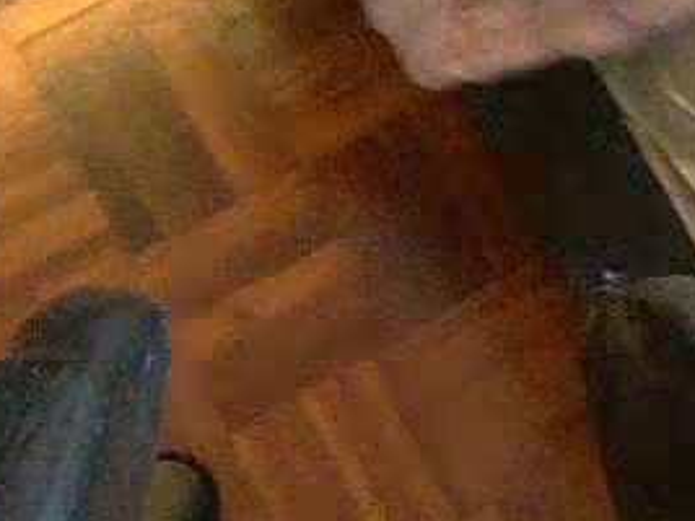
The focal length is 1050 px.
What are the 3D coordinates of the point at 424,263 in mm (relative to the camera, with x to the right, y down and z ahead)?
(49, 2, 696)

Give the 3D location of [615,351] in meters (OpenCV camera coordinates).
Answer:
(0.025, 0.008, 0.097)

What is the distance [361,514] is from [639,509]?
0.621 metres

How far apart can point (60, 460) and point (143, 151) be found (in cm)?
61.6

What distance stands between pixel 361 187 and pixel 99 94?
0.587ft

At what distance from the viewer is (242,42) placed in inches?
26.63

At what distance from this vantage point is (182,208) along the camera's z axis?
671 millimetres

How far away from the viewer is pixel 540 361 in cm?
71.0

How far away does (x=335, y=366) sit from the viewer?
68.8cm

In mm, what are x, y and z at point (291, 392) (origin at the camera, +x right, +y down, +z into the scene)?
(-39, 87, 684)

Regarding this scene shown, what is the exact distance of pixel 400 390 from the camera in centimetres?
69.5

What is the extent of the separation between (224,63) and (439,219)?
0.572ft

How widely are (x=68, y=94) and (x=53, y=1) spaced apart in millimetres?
60

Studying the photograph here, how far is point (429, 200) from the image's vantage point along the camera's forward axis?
695 mm

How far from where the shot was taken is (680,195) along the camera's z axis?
47.9 cm

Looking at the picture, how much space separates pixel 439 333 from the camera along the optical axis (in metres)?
0.699

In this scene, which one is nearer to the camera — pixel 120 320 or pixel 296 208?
pixel 120 320

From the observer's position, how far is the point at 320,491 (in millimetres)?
689

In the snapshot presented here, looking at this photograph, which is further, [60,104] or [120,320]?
[60,104]

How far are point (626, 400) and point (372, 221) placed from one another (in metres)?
0.596
